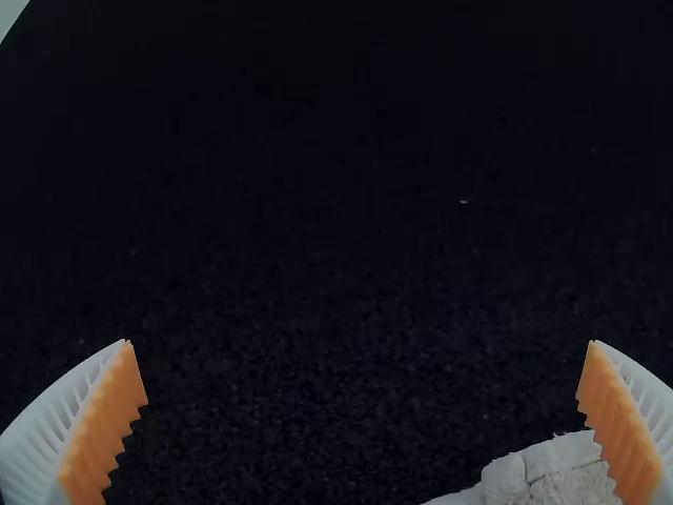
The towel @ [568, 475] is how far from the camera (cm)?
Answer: 13.0 centimeters
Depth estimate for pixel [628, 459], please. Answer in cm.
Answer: 8.2 centimeters
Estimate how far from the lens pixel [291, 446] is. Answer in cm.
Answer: 18.4 centimeters
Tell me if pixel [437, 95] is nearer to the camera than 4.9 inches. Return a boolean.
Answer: false
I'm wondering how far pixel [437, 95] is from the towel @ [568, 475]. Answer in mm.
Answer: 225 millimeters
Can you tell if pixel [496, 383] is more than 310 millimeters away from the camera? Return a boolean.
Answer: false
